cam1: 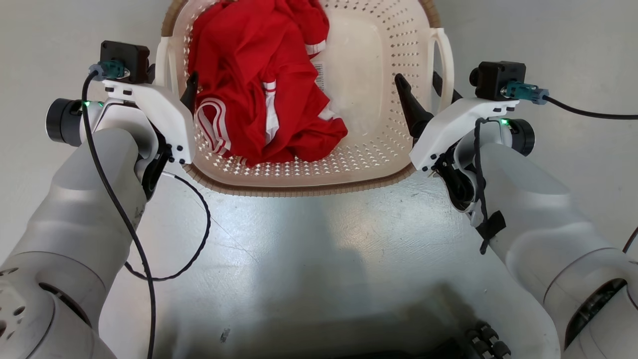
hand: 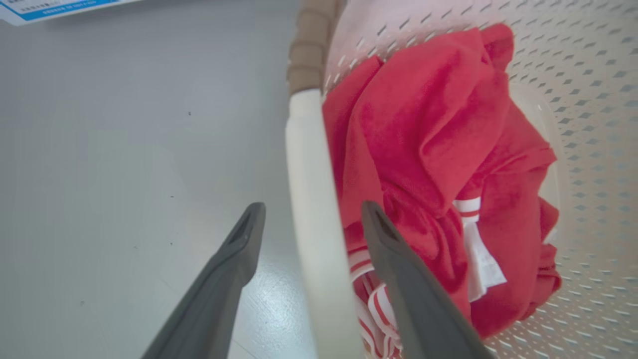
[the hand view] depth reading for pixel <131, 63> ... 19 centimetres.
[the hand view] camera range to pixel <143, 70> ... 19 centimetres.
